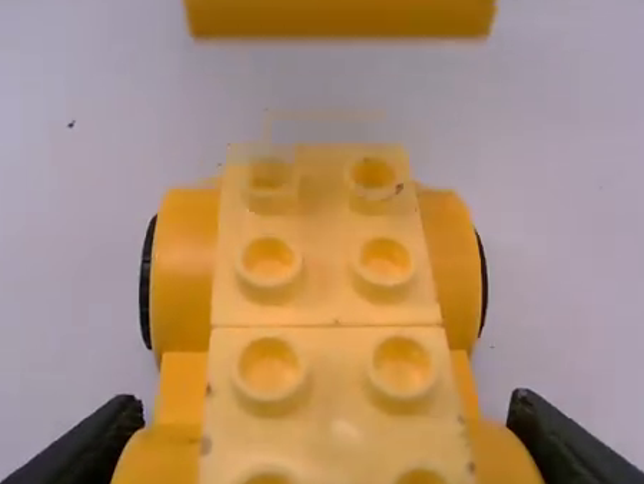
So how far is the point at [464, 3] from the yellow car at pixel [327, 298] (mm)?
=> 41 mm.
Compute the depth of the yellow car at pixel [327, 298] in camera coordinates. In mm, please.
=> 78 mm.
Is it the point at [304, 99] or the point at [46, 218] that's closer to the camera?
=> The point at [46, 218].
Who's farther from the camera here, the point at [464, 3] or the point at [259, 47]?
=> The point at [259, 47].
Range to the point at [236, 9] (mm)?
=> 59 mm.
